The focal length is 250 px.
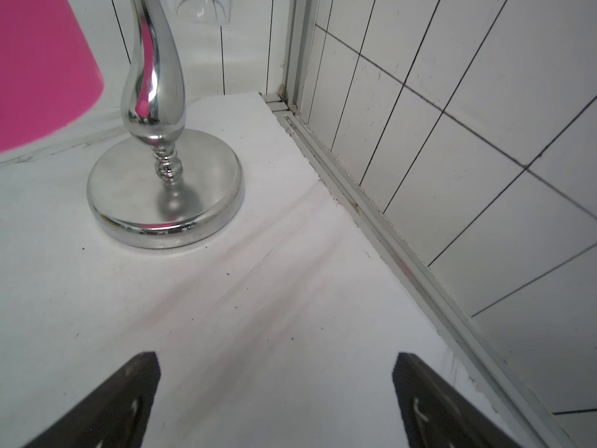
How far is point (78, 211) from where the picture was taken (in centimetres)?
21.9

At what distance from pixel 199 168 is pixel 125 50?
8.07 inches

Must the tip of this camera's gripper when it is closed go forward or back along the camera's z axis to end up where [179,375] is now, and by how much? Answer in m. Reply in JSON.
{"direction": "forward", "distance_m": 0.063}

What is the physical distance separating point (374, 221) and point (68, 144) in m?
0.372

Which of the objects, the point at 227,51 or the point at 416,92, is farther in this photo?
the point at 227,51

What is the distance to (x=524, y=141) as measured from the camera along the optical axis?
21.4 cm

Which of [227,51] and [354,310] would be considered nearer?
[354,310]

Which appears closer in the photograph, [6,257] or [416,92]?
[6,257]

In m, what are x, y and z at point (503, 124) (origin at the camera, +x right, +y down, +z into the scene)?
(0.169, -0.076, 0.224)

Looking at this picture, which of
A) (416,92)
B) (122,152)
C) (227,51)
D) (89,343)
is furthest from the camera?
(227,51)

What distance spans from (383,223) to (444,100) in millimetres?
132

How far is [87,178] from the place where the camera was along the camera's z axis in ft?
0.806

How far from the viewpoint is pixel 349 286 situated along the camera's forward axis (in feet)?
0.732

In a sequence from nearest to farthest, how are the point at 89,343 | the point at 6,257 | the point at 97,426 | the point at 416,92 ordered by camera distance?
the point at 97,426 < the point at 89,343 < the point at 6,257 < the point at 416,92

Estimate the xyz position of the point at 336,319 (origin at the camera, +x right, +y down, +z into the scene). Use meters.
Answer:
(0.029, 0.070, 0.202)

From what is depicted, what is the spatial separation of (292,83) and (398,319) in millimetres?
383

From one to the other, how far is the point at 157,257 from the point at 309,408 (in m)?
0.159

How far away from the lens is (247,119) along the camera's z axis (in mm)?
370

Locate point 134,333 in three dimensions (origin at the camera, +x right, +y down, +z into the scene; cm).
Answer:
(-11.6, 7.2, 16.7)

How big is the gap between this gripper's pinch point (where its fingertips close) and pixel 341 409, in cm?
9.9

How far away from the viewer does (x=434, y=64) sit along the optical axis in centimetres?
25.5

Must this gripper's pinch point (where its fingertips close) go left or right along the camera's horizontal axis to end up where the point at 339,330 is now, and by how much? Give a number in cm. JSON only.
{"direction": "right", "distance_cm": 3.9}

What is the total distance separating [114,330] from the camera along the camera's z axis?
0.543 ft

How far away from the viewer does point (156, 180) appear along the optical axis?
0.764 feet

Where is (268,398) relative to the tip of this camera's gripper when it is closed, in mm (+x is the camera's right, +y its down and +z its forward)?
(-12, 54, 65)

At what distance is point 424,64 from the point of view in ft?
0.862

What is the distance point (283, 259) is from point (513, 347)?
0.220 m
